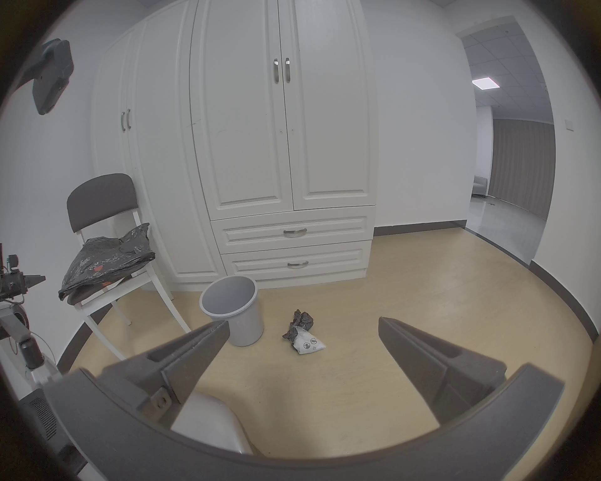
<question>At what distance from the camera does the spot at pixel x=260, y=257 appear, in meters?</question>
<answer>That's 0.812 meters.</answer>
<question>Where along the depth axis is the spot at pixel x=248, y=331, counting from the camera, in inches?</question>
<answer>Roughly 21.7 inches.</answer>
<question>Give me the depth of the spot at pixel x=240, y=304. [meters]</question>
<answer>It's roughly 0.706 meters from the lens.</answer>
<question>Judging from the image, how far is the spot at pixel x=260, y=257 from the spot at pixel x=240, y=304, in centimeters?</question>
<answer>25.3 centimeters or so.</answer>
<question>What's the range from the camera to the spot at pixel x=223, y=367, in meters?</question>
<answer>Looks like 0.497 meters.</answer>
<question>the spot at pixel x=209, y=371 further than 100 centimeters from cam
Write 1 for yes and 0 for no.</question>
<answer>0</answer>
